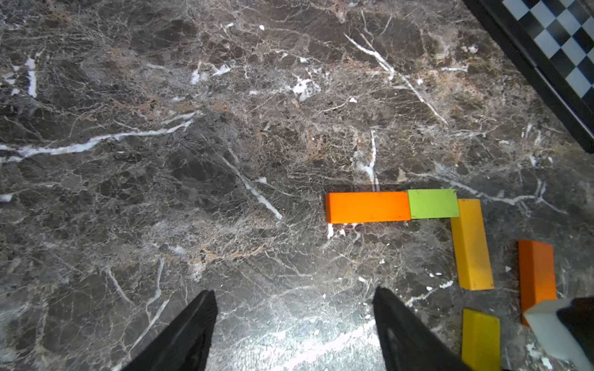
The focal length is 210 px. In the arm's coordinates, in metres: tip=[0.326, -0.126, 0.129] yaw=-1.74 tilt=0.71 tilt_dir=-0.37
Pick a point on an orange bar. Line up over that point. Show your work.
Orange bar: pixel (357, 206)
Where the gripper would land: (272, 261)
Error right in the image: about 0.085 m
Error up in the image: about 0.050 m
Image right, in the arm's axes = (cos(yaw), sin(yaw)) = (cos(-1.74), sin(-1.74)) = (-0.168, -0.986)
Image up, in the arm's axes = (-sin(yaw), cos(yaw)) = (0.986, -0.168)
Move = error right * image right + error up * image up = 0.085 * (-0.168, -0.986) + 0.050 * (0.986, -0.168) = (0.035, -0.092) m
Goal = tip + move = (0.326, -0.126) + (0.035, -0.092) = (0.361, -0.218) m
Distance to move = sqrt(0.035^2 + (-0.092)^2) = 0.098 m
Lined up to begin with (within 0.02 m)? 0.098 >= 0.02, so no
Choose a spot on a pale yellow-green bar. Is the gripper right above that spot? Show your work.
Pale yellow-green bar: pixel (481, 325)
Where the gripper would land: (272, 261)
Error right in the image: about 0.213 m
Error up in the image: about -0.062 m
Image right, in the arm's axes = (cos(yaw), sin(yaw)) = (cos(-1.74), sin(-1.74)) = (-0.168, -0.986)
Image up, in the arm's axes = (-sin(yaw), cos(yaw)) = (0.986, -0.168)
Move = error right * image right + error up * image up = 0.213 * (-0.168, -0.986) + (-0.062) * (0.986, -0.168) = (-0.097, -0.200) m
Goal = tip + move = (0.326, -0.126) + (-0.097, -0.200) = (0.229, -0.326) m
Distance to move = sqrt((-0.097)^2 + (-0.200)^2) = 0.222 m
Lined up (within 0.02 m)? 0.222 >= 0.02, so no
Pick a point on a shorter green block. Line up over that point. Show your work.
Shorter green block: pixel (432, 202)
Where the gripper would land: (272, 261)
Error right in the image: about 0.171 m
Error up in the image: about 0.055 m
Image right, in the arm's axes = (cos(yaw), sin(yaw)) = (cos(-1.74), sin(-1.74)) = (-0.168, -0.986)
Image up, in the arm's axes = (-sin(yaw), cos(yaw)) = (0.986, -0.168)
Move = error right * image right + error up * image up = 0.171 * (-0.168, -0.986) + 0.055 * (0.986, -0.168) = (0.026, -0.178) m
Goal = tip + move = (0.326, -0.126) + (0.026, -0.178) = (0.352, -0.304) m
Distance to move = sqrt(0.026^2 + (-0.178)^2) = 0.180 m
Lined up to begin with (within 0.02 m)? 0.180 >= 0.02, so no
